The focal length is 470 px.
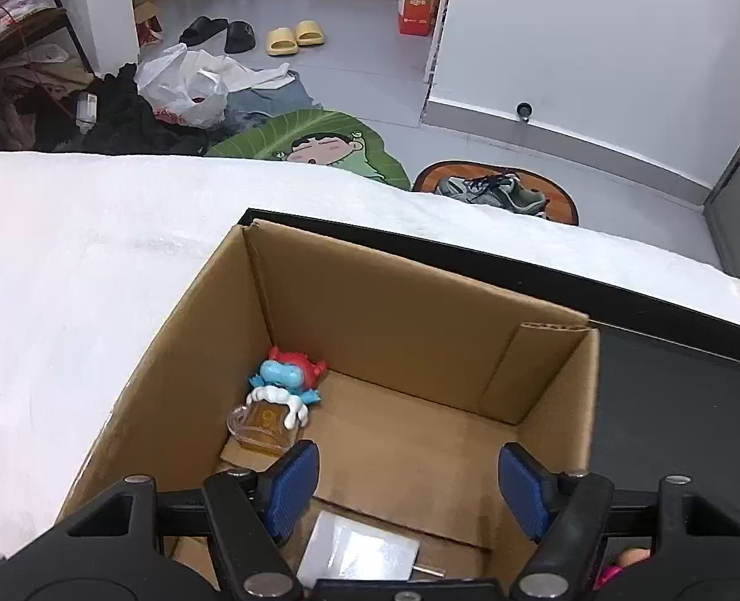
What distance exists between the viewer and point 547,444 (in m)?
0.175

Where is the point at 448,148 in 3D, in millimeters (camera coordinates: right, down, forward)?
(207, -416, 1220)

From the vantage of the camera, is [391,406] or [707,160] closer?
[391,406]

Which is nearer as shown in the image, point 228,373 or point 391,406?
point 228,373

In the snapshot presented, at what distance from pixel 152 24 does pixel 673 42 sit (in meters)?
1.878

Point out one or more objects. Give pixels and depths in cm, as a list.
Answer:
- open cardboard box (394, 313): 21.0 cm
- white charger (359, 555): 18.3 cm
- black tray (708, 388): 26.0 cm
- beer mug (272, 411): 22.3 cm

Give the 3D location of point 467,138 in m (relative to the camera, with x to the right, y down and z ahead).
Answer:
(0.268, -0.465, 1.259)

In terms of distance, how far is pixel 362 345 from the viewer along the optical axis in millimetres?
235

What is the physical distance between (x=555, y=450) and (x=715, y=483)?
0.168 meters

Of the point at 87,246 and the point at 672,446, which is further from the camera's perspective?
the point at 87,246

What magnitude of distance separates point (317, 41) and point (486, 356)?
5.538 feet

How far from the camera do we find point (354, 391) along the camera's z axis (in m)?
0.253

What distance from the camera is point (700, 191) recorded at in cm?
115.8

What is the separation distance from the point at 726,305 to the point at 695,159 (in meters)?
1.122

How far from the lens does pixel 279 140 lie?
1.174 m

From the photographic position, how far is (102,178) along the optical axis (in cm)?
37.0

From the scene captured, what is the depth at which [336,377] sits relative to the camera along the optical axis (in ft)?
0.849

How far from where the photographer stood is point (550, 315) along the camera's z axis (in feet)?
0.583
